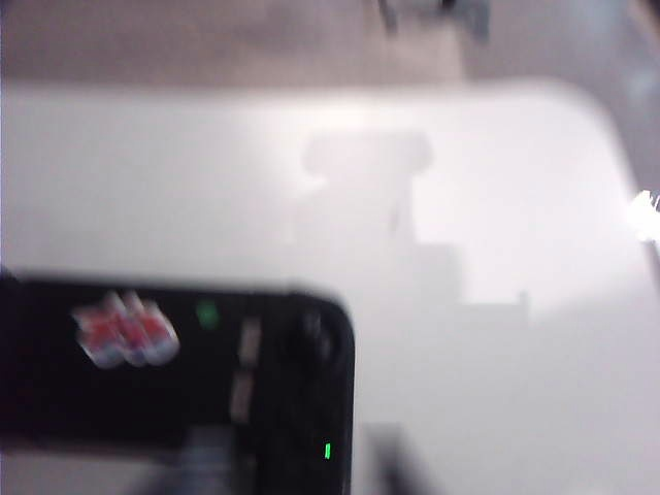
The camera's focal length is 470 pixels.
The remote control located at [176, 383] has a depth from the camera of 217 millimetres.
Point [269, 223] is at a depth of 296 millimetres.
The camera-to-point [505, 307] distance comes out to 268 millimetres.
